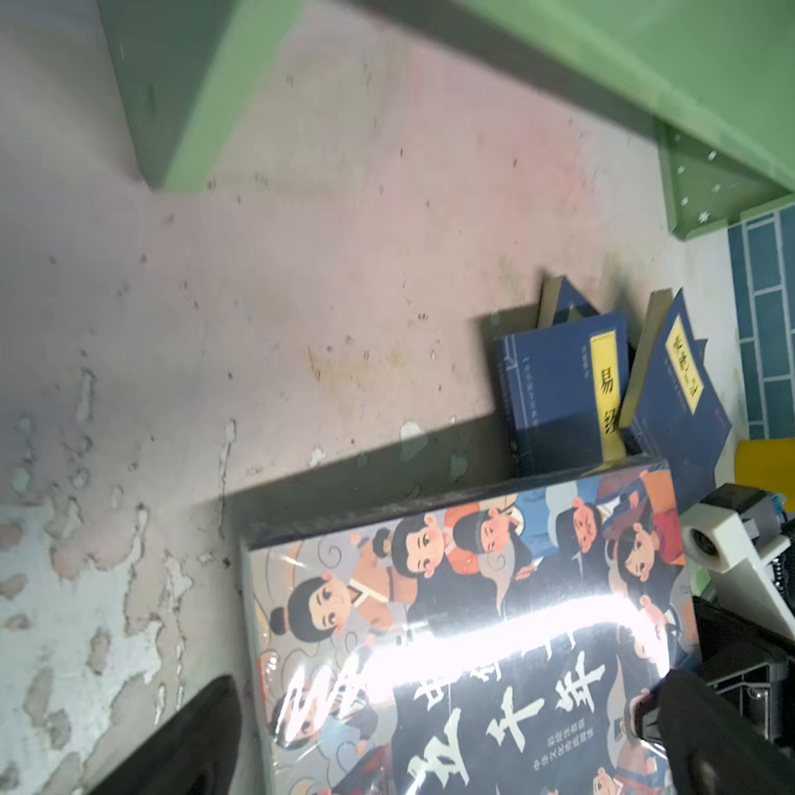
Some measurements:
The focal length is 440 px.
Query: If the two vertical halves of the frame changed places, would the yellow label at (680, 352) be found to the left of the centre line?
Result: Yes
Query: Would pushing the yellow label at (680, 352) to the left, as seen from the camera, move it toward the large cartoon book at (463, 627)?
Result: Yes
